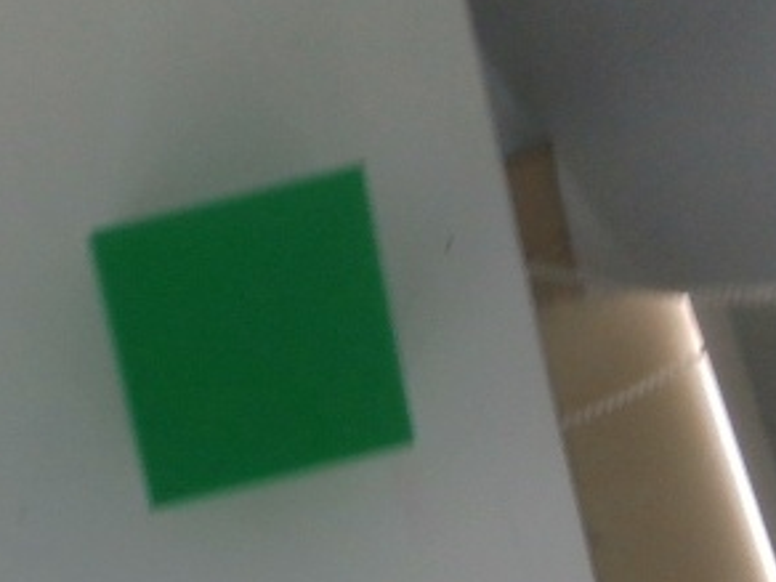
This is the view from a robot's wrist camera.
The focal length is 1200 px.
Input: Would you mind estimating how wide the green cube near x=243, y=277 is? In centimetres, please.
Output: It's about 4.7 centimetres across.
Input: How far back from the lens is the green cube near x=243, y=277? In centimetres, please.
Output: 20.4 centimetres or so.
